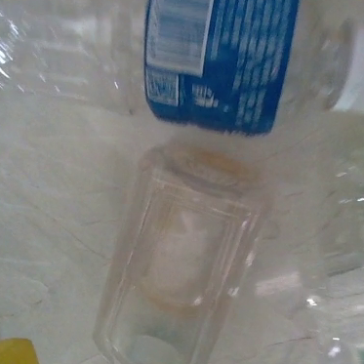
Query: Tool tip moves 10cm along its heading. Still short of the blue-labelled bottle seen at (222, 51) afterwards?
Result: no
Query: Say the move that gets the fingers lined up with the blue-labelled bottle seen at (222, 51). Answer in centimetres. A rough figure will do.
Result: Slide 0cm to the left and 7cm up.
